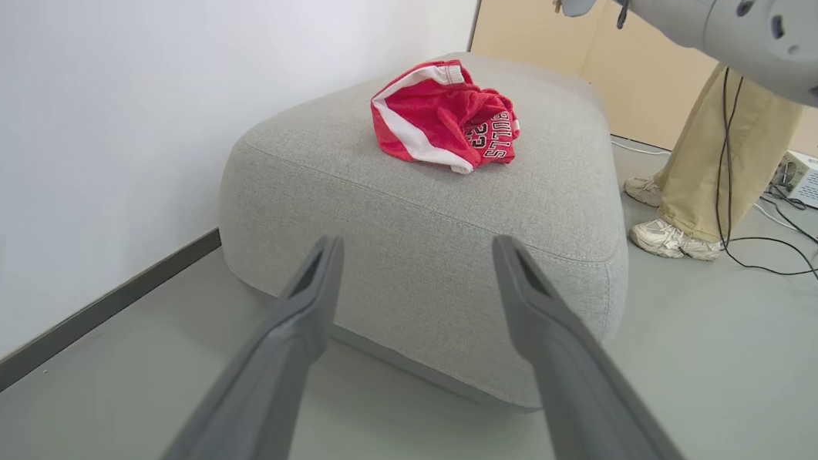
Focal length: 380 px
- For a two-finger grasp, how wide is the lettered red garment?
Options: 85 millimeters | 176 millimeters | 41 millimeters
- 176 millimeters
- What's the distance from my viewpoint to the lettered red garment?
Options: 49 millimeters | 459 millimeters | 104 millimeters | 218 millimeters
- 459 millimeters
